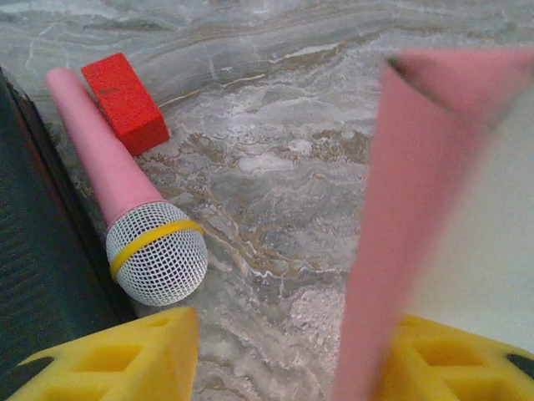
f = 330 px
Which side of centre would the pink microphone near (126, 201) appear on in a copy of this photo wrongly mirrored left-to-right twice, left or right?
left
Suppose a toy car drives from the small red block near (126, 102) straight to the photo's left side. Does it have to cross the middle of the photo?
no
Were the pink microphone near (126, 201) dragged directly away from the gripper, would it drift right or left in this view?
left
